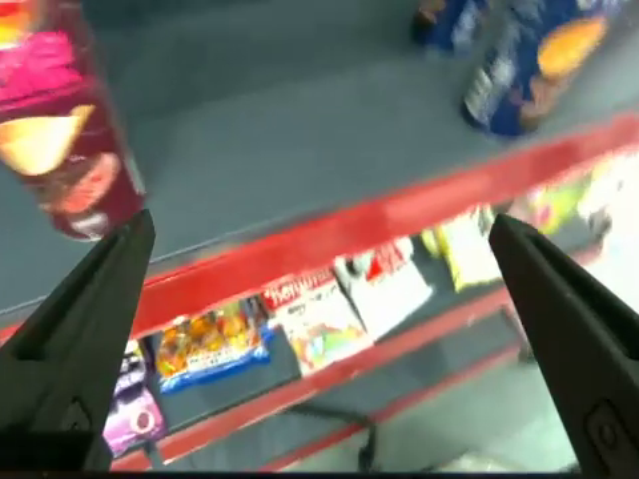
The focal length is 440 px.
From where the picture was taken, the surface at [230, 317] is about 64 cm away.
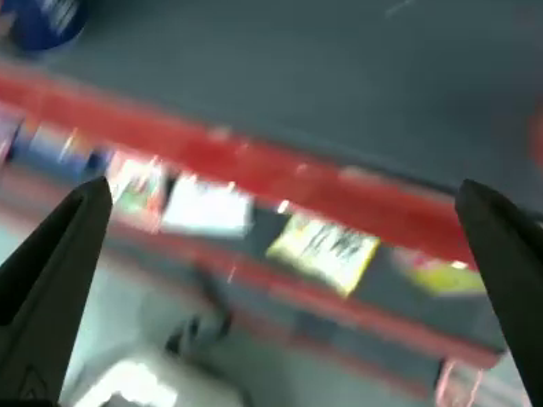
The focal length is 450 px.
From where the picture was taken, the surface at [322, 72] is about 27 cm away.
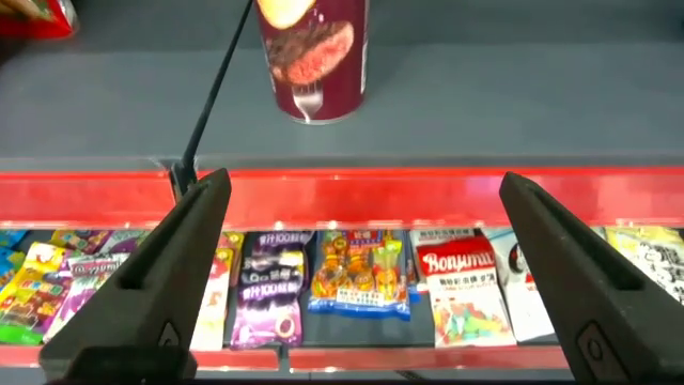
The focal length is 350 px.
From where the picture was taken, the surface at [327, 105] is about 22 cm away.
